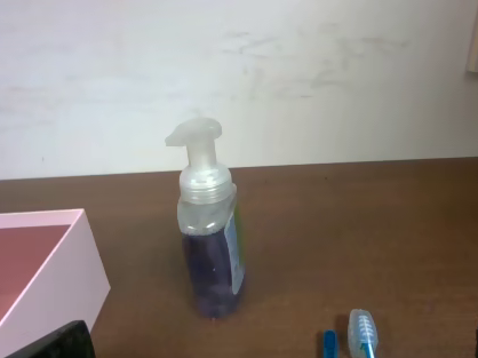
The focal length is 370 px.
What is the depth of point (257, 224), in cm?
46.7
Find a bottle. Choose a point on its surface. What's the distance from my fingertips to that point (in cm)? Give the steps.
Where the fingertips would meet: at (269, 341), depth ~ 9.5 cm
Bottle: at (208, 217), depth ~ 28.6 cm
Forward = object depth - fingertip depth = 28.6 - 9.5 = 19.1 cm
Right of the fingertips ~ -4.7 cm
Down from the fingertips ~ -2.5 cm
Straight-line distance = sqrt(forward**2 + right**2 + down**2) = sqrt(19.1**2 + (-4.7)**2 + (-2.5)**2) = 19.8 cm
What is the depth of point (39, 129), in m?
0.585
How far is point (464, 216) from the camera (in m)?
0.466
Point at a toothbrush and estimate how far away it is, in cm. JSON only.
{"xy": [360, 329], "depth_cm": 28.7}
